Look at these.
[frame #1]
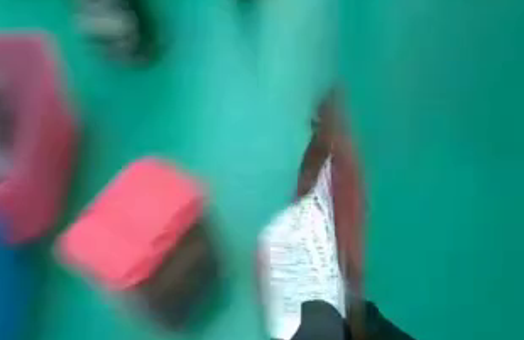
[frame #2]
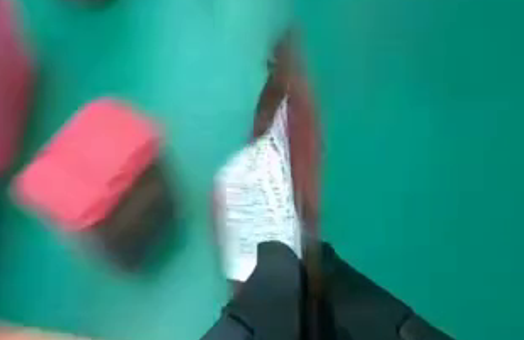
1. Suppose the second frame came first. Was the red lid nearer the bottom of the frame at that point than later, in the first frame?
No.
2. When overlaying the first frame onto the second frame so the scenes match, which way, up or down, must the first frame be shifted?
Up.
